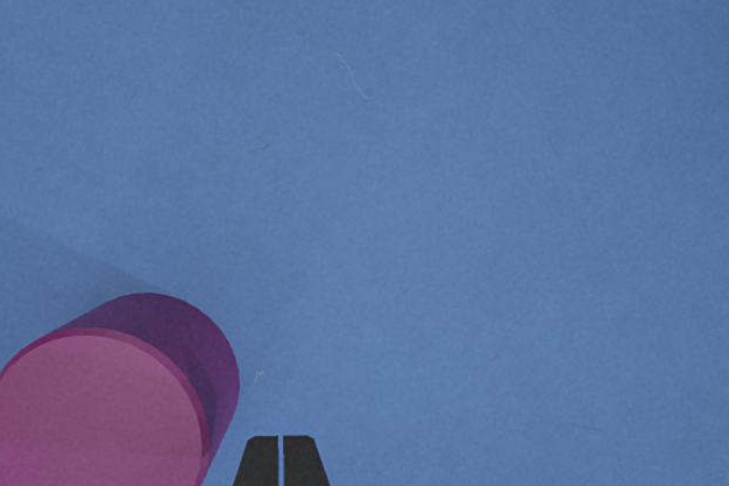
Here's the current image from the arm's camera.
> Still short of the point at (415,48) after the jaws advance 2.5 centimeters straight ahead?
Yes.
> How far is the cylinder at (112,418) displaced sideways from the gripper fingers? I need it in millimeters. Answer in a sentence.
The left/right gap between the gripper fingers and the cylinder at (112,418) measures 29 millimeters to the left.
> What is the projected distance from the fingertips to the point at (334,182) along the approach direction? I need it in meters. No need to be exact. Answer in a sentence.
The approach-axis offset between the TCP and the point at (334,182) is 0.05 meters.
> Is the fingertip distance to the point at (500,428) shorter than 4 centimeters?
No.
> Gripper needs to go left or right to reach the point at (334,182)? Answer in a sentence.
To center on the point at (334,182), the arm must translate right.
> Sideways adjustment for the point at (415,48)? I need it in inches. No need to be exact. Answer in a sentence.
Lining my fingers up with the point at (415,48) takes a sideways move of 1 inch to the right.
